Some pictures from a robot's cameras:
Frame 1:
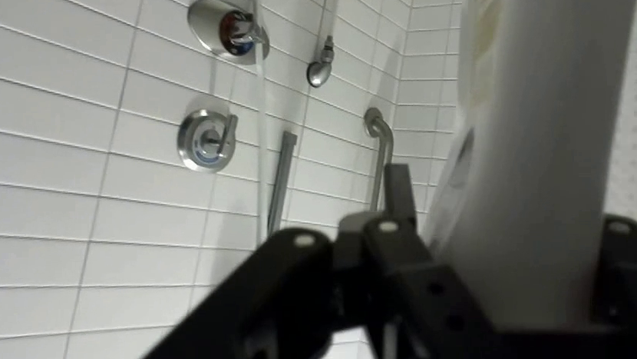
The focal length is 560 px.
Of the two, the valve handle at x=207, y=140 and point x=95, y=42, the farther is the valve handle at x=207, y=140.
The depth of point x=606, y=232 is 121mm.
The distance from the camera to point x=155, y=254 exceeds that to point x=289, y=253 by 950mm.
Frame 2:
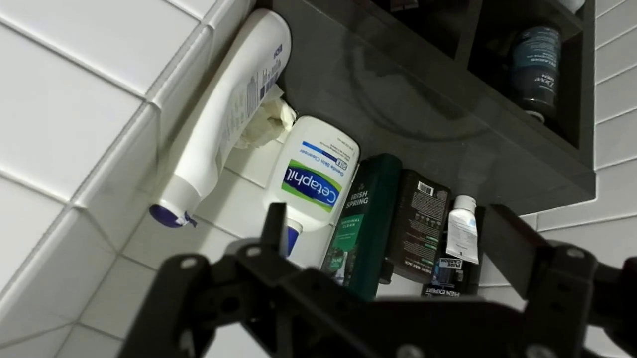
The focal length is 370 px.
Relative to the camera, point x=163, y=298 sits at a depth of 93mm.
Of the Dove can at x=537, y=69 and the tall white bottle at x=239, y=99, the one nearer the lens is the tall white bottle.
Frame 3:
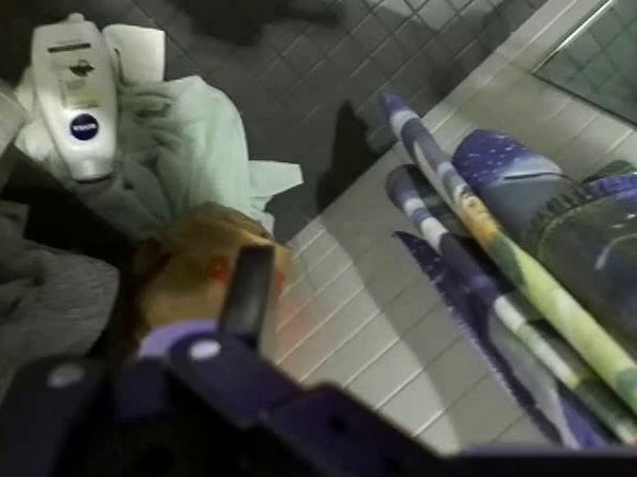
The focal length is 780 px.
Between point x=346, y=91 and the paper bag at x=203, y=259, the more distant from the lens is point x=346, y=91.
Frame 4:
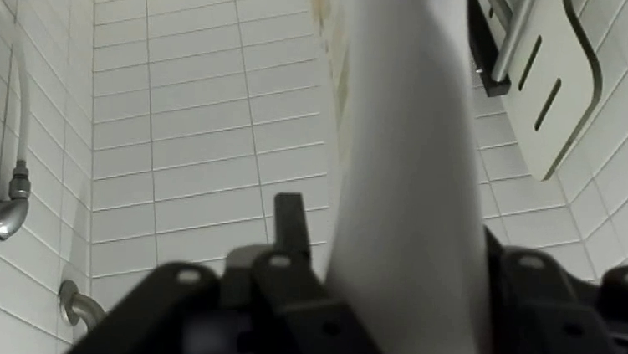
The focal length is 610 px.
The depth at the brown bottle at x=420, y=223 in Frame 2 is 478mm.
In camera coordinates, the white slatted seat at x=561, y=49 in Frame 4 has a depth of 1002mm.
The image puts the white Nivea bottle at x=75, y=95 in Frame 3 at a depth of 1105mm.
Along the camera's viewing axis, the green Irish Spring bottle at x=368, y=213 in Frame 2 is 454mm out.
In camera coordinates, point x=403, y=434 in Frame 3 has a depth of 91mm.
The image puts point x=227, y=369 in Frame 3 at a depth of 113mm.
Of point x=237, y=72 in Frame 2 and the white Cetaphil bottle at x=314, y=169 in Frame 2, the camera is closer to point x=237, y=72 in Frame 2.
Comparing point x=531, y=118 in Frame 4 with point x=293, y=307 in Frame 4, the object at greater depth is point x=531, y=118 in Frame 4.
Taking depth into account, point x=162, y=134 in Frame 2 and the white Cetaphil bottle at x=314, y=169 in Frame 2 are 209mm apart.
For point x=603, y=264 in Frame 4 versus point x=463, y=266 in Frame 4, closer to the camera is point x=463, y=266 in Frame 4.
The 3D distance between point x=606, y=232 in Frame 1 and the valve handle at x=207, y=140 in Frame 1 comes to 1038mm.
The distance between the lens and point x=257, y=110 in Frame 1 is 1232mm.
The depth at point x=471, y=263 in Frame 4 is 129mm.
